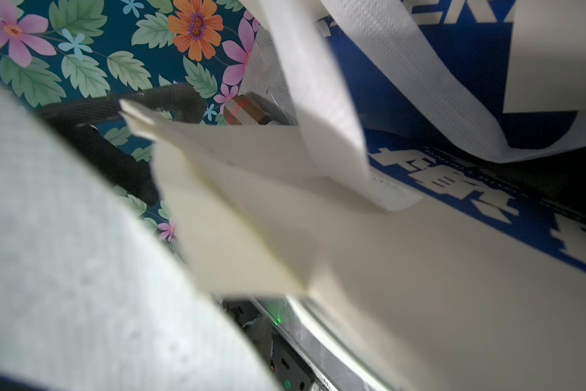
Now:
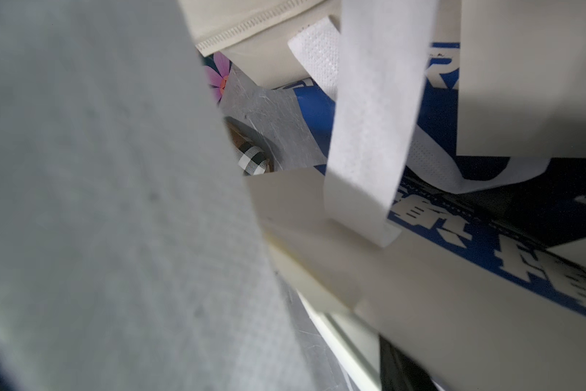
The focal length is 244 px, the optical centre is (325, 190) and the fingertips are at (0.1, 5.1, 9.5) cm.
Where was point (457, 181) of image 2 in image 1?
[501, 149]
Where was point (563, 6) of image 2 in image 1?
out of view
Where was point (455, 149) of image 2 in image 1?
[502, 106]
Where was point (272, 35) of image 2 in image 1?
out of view
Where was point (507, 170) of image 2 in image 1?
[571, 132]
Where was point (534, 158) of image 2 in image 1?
out of view
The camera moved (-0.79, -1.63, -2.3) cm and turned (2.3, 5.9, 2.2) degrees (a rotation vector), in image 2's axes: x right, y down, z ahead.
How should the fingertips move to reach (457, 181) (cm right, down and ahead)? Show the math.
In image 1: (501, 149)
Lens distortion: small
Without the rotation = (501, 149) rotated by (-2.3, -5.9, -2.2) degrees = (463, 156)
Disparity in y = 156 − 181 = -25 px
Pixels from centre = 156 − 190 = -34 px
Depth = (focal length × move down − pixels from centre × move ahead) ÷ disparity = (244 × (-1.63) − (-34) × (-2.3)) ÷ (-25) = (-397.72 − 78.2) ÷ (-25) = -475.92 ÷ (-25) = 19.0 cm
Right of the camera = (x − centre x) × depth ÷ focal length = (457 − 325) × 19.0 ÷ 244 = 10.3 cm
Down from the camera = (y − centre y) × depth ÷ focal length = (181 − 190) × 19.0 ÷ 244 = -0.7 cm
Offset = (right, down, depth) − fingertips = (10.3, -0.7, 19.0) − (0.1, 5.1, 9.5) = (10.2, -5.8, 9.5) cm
Between the fingers? no
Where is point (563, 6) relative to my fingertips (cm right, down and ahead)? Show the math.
In image 1: out of view, so can't triangulate
Estimated depth ≈ 7.5 cm
Right of the camera ≈ 7.4 cm
Down from the camera ≈ -5.3 cm
Offset = (right, down, depth) − fingertips = (7.4, -5.3, 7.5) − (0.1, 5.1, 9.5) = (7.3, -10.4, -2.0) cm
Between the fingers? no
